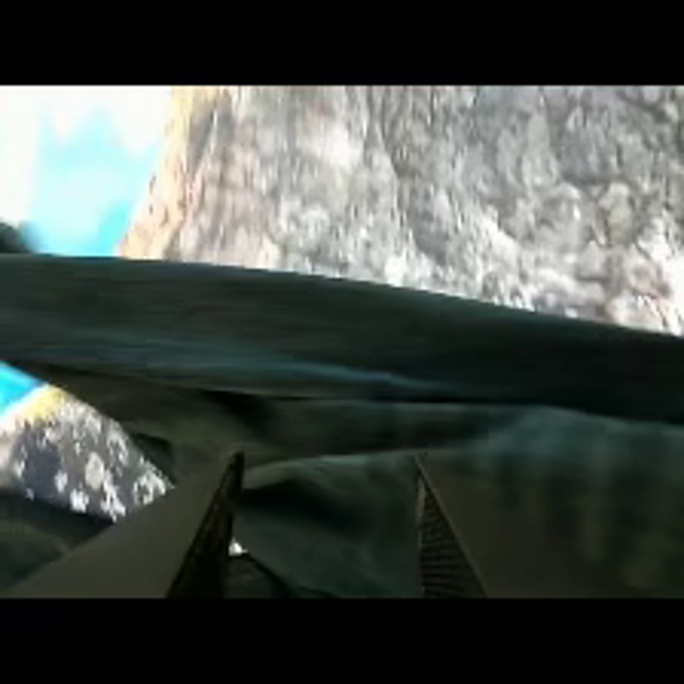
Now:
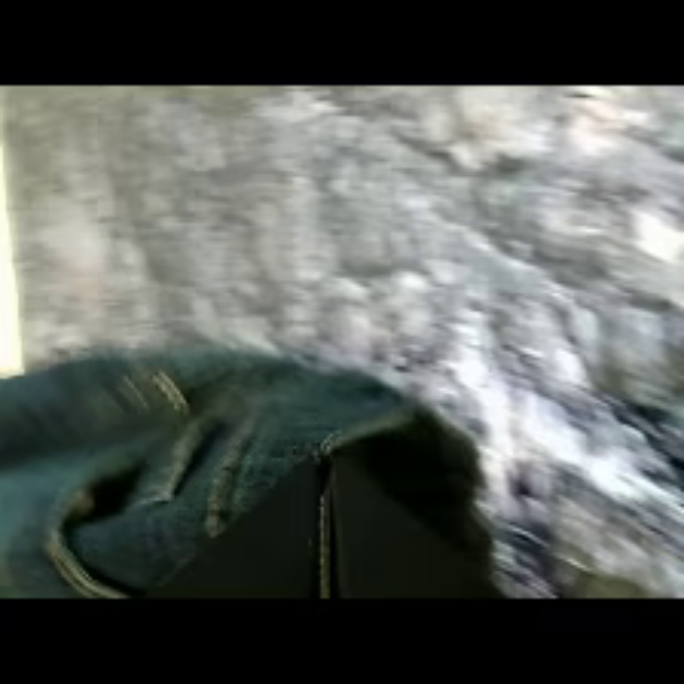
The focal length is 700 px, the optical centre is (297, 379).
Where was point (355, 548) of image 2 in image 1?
on the gripper
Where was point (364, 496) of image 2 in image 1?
on the gripper
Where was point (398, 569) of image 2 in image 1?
on the gripper
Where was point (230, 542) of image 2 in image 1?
on the gripper
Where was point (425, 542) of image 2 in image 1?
on the gripper
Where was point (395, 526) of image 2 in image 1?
on the gripper
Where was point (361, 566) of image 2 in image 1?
on the gripper
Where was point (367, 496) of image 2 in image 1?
on the gripper
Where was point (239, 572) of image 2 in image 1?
on the gripper
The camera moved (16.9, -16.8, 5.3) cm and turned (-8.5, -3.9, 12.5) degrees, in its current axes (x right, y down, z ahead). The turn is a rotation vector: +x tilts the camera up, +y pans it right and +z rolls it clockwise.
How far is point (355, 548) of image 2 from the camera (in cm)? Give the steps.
In image 1: it moves with the camera, so can't triangulate
Estimated depth ≈ 12.2 cm
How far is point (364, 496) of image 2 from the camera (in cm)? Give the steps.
In image 1: it moves with the camera, so can't triangulate
Estimated depth ≈ 13.8 cm
